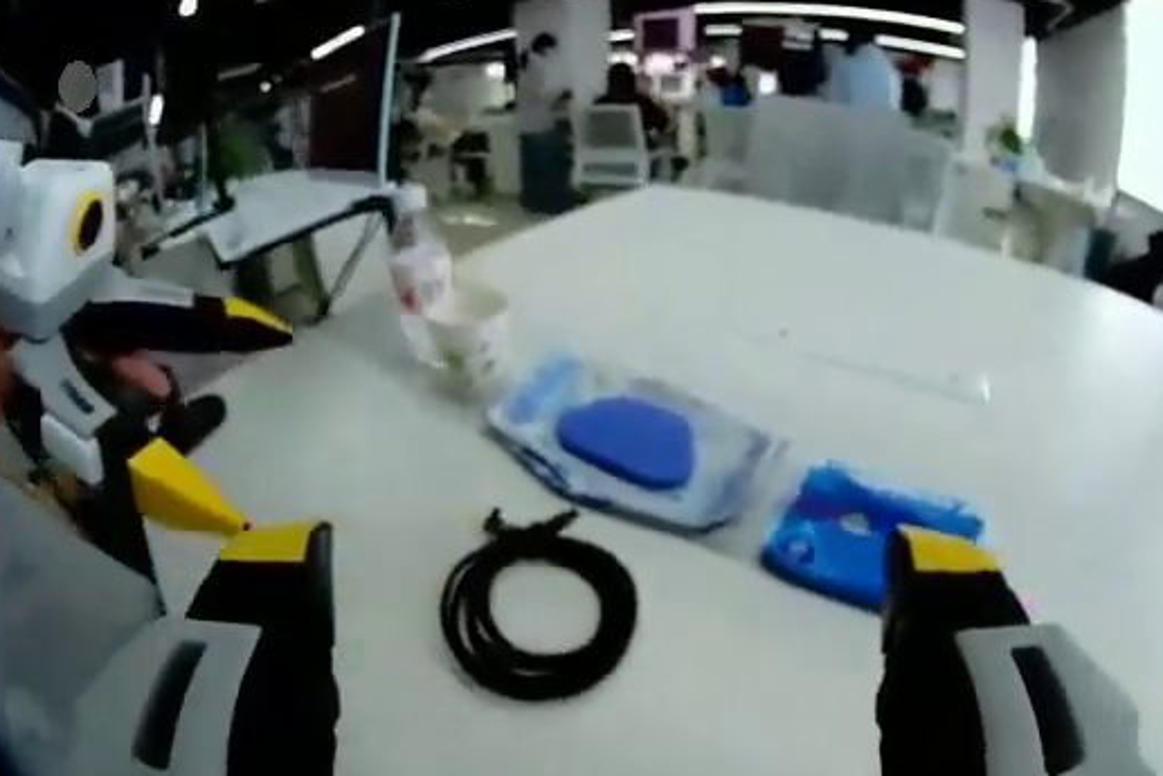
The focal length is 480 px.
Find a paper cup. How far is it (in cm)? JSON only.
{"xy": [469, 327], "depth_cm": 37.3}
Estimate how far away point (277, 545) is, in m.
0.072
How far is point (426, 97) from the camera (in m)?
4.272
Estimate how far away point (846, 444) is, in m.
0.338
